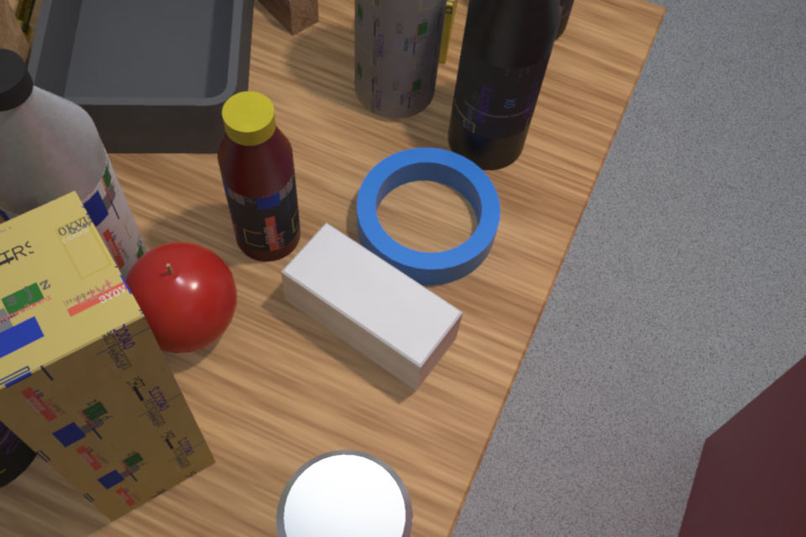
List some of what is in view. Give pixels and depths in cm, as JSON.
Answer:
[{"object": "block", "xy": [371, 305], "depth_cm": 55.7}]

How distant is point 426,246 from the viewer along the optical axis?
631mm

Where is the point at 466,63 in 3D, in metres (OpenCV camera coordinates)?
(0.043, -0.138, 0.585)

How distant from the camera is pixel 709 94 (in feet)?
5.868

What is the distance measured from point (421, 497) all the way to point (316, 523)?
14.2 centimetres

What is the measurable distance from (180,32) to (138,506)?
38.4cm

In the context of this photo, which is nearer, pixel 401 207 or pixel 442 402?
pixel 442 402

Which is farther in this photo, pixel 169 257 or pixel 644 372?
pixel 644 372

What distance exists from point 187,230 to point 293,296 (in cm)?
10.2

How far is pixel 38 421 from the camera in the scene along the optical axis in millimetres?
377

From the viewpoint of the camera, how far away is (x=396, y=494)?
422mm

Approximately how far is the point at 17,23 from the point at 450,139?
0.322 m

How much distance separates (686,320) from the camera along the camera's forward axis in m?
1.537

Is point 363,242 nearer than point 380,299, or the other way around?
point 380,299

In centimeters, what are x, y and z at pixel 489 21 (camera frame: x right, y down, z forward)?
(5.4, -15.4, 54.1)

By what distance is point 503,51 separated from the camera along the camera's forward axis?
55.2cm

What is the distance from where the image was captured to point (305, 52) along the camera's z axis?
71.2cm

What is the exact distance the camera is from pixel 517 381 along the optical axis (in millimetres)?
1466
